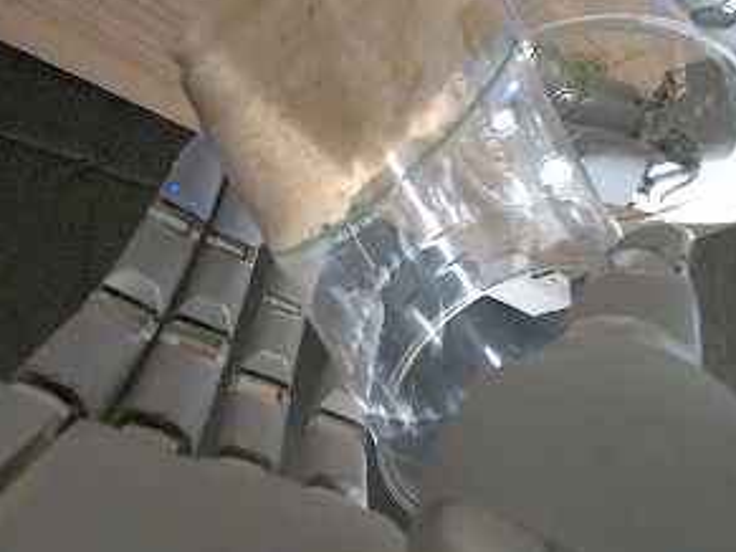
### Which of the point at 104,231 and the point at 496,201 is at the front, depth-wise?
In the depth comparison of the point at 104,231 and the point at 496,201, the closer one is the point at 496,201.

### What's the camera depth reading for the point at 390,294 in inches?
Measured from the camera, the point at 390,294 is 4.4 inches away.

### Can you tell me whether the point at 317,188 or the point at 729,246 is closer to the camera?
In the depth comparison of the point at 317,188 and the point at 729,246, the closer one is the point at 317,188.

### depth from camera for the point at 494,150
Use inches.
Along the camera's viewing axis, the point at 494,150 is 4.3 inches out.

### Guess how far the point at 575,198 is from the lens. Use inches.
From where the picture was taken, the point at 575,198 is about 4.6 inches away.

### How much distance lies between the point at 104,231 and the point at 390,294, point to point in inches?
Straight-line distance, the point at 104,231 to the point at 390,294: 19.2 inches.

